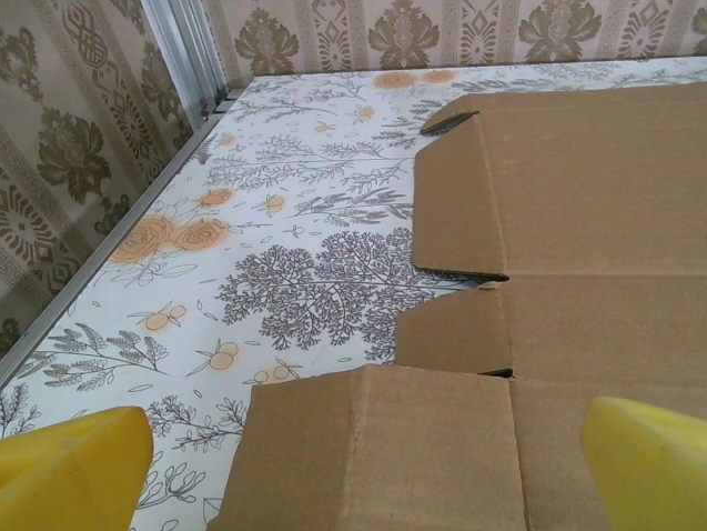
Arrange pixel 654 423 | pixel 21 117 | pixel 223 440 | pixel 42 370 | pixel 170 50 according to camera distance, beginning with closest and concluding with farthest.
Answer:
pixel 654 423 < pixel 223 440 < pixel 42 370 < pixel 21 117 < pixel 170 50

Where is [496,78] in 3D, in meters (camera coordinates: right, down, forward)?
(0.127, -0.166, 0.381)

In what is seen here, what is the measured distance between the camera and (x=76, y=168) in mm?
332

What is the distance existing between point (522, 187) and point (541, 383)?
0.121 metres

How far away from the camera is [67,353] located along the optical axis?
0.699 feet

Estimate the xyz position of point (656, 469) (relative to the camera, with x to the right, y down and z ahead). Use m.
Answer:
(0.050, 0.034, 0.071)

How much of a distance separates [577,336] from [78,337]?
23.4cm

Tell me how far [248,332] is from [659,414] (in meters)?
0.169

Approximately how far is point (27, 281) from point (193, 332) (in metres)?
0.169

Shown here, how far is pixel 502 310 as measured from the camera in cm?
17.7

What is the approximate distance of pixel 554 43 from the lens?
39.6cm

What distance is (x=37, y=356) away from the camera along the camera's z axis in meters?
0.214

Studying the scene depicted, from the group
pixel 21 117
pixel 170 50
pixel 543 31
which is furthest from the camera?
pixel 170 50

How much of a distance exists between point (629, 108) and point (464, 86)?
0.457ft

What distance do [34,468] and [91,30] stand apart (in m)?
0.383

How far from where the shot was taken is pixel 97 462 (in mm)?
78

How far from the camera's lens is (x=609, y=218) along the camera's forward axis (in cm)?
21.1

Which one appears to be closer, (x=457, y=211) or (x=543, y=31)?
(x=457, y=211)

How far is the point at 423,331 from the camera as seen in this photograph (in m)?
0.189

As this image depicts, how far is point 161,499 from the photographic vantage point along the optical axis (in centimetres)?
15.9

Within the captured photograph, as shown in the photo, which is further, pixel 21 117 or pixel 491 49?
pixel 491 49

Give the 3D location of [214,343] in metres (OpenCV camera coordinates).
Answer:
(-0.066, 0.037, 0.207)

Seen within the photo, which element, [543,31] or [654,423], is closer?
[654,423]
